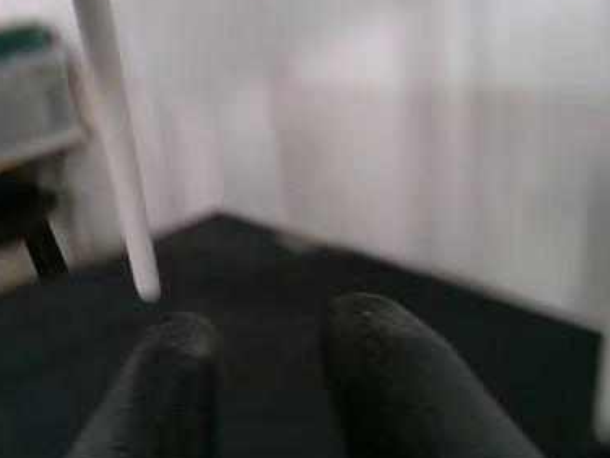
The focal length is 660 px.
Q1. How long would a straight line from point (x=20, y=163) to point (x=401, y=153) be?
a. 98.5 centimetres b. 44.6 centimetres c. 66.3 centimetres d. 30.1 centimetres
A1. c.

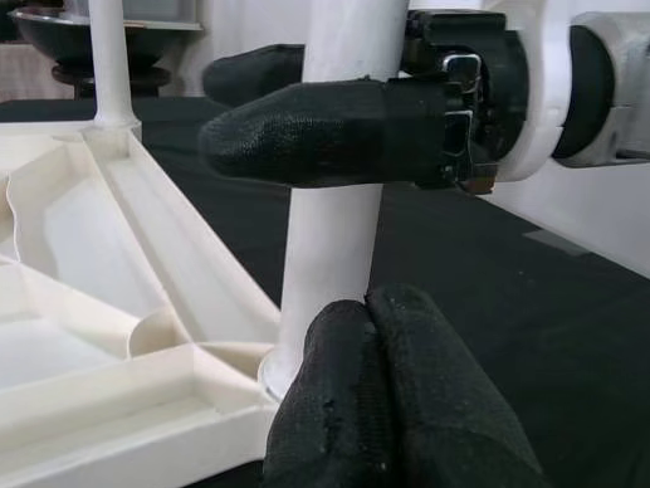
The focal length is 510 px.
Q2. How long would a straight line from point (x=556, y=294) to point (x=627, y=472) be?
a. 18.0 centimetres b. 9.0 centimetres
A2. a.

